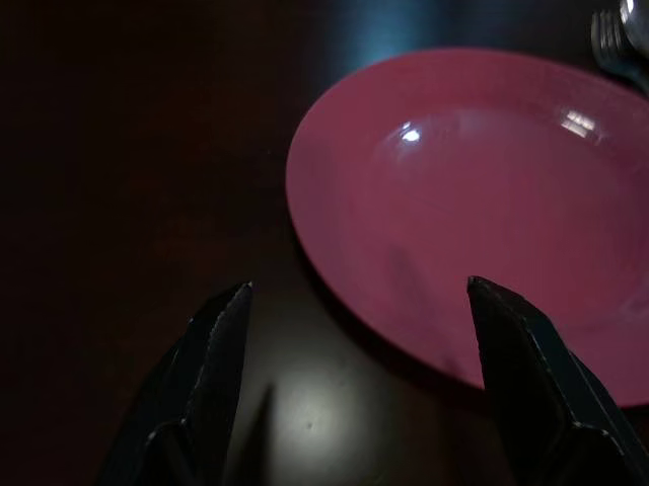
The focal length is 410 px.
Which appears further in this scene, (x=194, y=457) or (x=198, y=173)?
(x=198, y=173)

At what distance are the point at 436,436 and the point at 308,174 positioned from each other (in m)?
0.117

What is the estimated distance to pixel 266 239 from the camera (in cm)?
18.2

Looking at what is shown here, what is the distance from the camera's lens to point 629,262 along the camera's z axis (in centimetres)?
17.9

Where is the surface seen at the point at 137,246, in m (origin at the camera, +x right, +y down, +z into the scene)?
(-0.084, 0.002, 0.182)

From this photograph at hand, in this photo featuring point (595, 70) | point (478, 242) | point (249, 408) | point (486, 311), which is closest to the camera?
point (486, 311)

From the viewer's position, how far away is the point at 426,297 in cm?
16.4

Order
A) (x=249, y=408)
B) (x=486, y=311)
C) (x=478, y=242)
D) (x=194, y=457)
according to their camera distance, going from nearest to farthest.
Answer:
(x=194, y=457) → (x=486, y=311) → (x=249, y=408) → (x=478, y=242)

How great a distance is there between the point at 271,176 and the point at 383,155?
6.0 centimetres

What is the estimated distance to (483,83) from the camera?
0.238 meters

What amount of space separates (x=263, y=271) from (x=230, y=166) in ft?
0.215

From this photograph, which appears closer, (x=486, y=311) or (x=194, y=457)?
(x=194, y=457)

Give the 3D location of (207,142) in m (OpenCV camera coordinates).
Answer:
(-0.064, -0.054, 0.220)

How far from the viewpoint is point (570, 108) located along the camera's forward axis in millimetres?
232

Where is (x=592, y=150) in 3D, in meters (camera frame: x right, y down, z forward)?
(0.144, -0.050, 0.223)

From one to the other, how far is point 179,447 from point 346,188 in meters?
0.146

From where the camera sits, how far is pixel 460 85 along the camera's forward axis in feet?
0.778

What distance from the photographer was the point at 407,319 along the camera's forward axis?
5.93 inches

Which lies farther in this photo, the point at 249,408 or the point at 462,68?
the point at 462,68

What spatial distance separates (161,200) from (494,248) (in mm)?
155

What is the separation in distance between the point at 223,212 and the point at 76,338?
78mm

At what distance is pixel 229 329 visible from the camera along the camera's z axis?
8.8cm

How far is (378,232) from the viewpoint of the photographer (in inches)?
7.25
